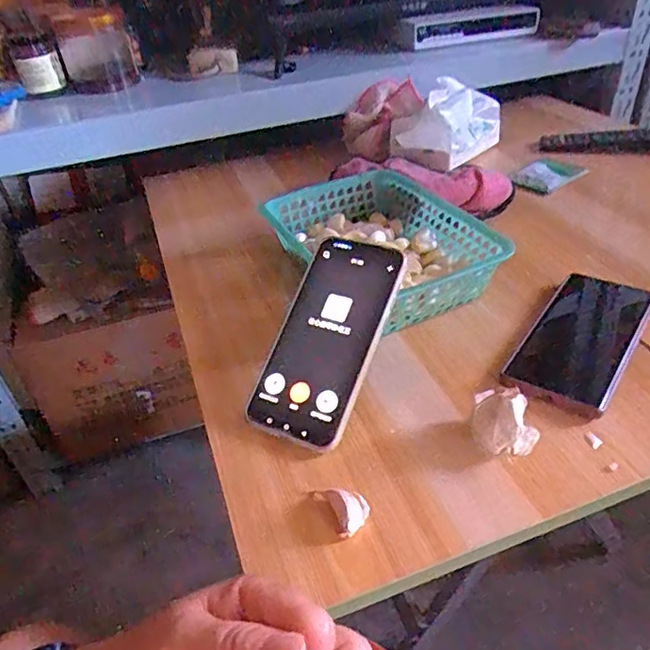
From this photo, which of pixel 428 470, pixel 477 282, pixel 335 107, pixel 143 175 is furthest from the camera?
pixel 335 107

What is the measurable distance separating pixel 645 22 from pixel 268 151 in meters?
0.640

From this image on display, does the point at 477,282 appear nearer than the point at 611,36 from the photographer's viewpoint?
Yes

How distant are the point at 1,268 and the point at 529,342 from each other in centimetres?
77.6

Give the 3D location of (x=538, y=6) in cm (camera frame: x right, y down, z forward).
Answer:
(33.5, -50.1, 87.2)

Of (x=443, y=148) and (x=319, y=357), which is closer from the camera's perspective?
(x=319, y=357)

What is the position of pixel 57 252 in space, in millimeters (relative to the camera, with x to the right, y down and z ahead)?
(-461, -124, 958)

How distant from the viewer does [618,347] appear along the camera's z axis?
43.5cm

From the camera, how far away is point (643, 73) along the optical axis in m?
0.939

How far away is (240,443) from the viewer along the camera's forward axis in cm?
39.9

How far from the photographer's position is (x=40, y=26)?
83.4cm

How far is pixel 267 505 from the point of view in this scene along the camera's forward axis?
358 mm

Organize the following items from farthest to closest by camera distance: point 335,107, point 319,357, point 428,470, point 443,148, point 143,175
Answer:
point 335,107 > point 143,175 > point 443,148 > point 319,357 > point 428,470

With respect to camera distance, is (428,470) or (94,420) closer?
(428,470)

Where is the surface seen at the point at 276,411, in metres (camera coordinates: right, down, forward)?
(-0.035, 0.063, 0.403)

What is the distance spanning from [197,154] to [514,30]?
1.769ft

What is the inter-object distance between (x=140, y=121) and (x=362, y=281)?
470 mm

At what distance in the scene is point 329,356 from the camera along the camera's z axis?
1.341ft

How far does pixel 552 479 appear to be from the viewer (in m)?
0.360

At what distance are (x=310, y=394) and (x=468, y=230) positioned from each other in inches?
9.59

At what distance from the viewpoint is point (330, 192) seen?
0.620 metres

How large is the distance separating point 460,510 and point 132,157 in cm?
64.0

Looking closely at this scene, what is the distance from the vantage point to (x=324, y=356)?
1.345ft
